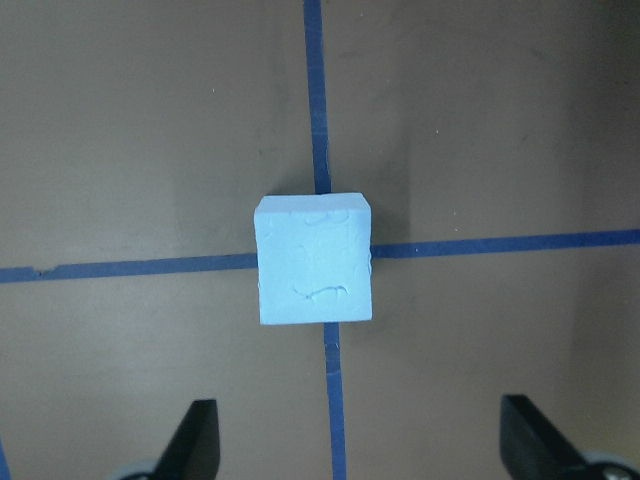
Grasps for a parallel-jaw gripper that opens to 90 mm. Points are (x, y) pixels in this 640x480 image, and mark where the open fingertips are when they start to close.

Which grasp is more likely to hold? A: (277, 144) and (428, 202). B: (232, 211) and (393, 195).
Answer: B

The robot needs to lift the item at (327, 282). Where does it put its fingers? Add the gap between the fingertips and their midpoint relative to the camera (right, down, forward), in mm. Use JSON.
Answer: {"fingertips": [[244, 253], [384, 250]], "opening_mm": 79, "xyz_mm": [-4, 7, 263]}

